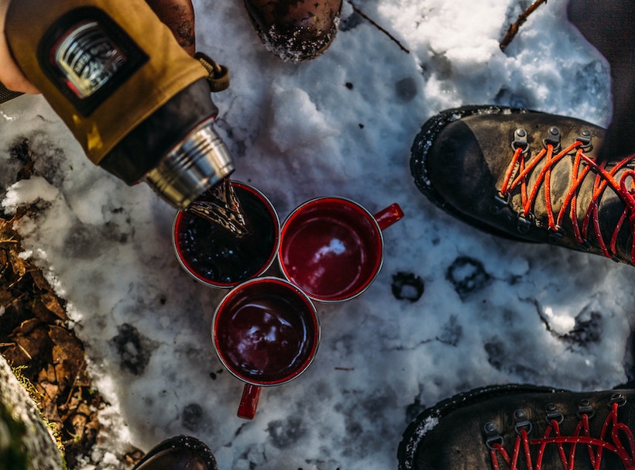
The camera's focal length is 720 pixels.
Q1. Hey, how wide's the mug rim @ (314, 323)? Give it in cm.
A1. 8.4

